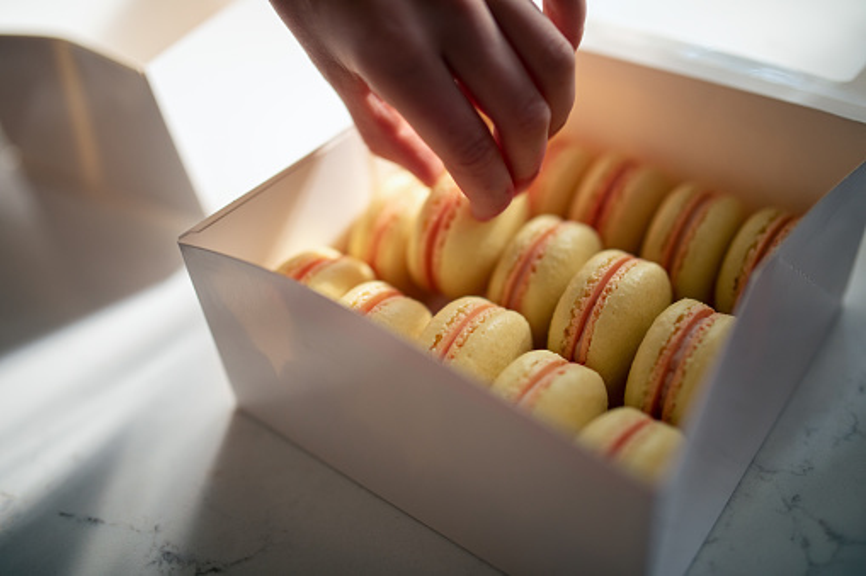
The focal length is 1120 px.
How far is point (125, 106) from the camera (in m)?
0.46
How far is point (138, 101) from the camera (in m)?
0.45
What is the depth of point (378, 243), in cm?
43.2
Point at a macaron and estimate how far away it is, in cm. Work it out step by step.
Pixel: (608, 315)
Edge pixels: (587, 366), (635, 257)
Span in pixels = sqrt((635 - 587)^2 + (366 - 257)^2) = 119 px
Physical span: about 4.0 cm
Depth = focal length * physical span / span in pixels = 1120 * 4.0 / 119 = 37.6 cm
